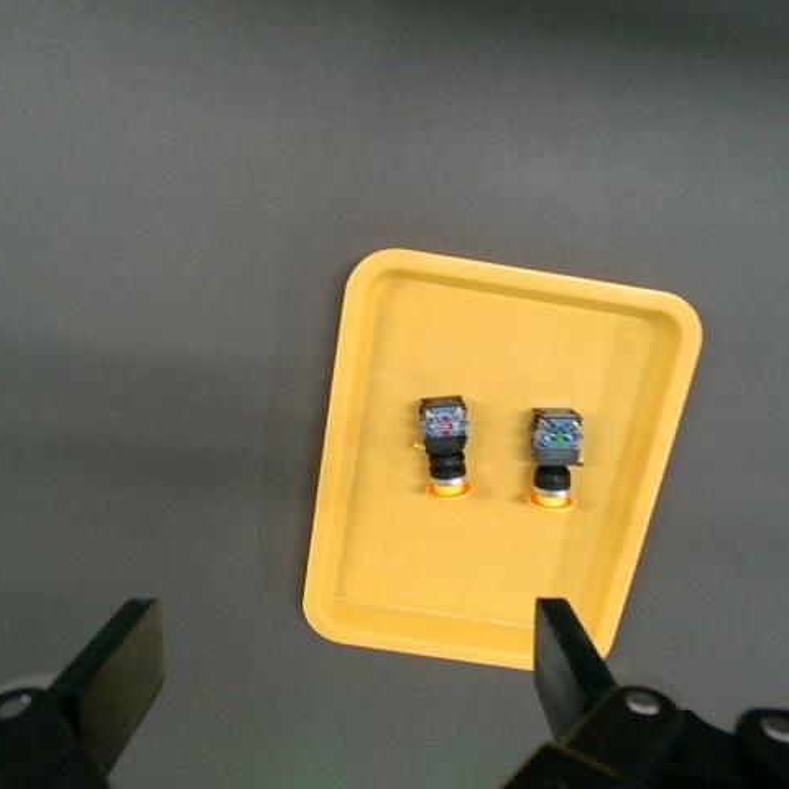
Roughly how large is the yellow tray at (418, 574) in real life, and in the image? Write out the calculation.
Physical size ≈ 26.1 cm
Edge pixels: (326, 438), (656, 492)
Apparent size = sqrt((656 - 326)^2 + (492 - 438)^2) = 334 px
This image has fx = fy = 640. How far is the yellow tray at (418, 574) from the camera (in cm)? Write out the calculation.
Depth = focal length * physical size / apparent size = 640 * 26.1 / 334 = 50.0 cm
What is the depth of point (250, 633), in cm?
57.5
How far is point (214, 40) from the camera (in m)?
0.444
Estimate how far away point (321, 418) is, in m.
0.518
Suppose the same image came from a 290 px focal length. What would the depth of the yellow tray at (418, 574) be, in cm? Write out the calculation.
Depth = focal length * physical size / apparent size = 290 * 26.1 / 334 = 22.7 cm
